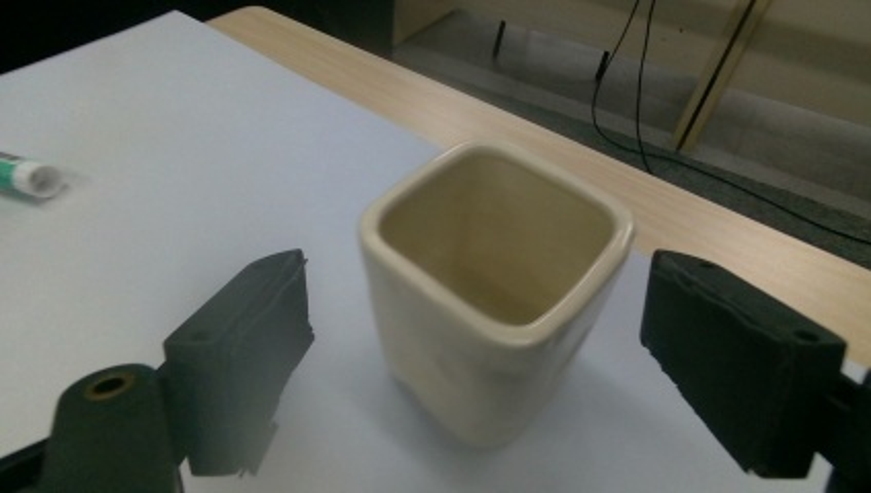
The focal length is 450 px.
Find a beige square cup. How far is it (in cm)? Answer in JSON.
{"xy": [494, 239], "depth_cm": 22.8}
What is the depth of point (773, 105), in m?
1.507
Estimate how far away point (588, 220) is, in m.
0.175
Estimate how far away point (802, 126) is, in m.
1.436
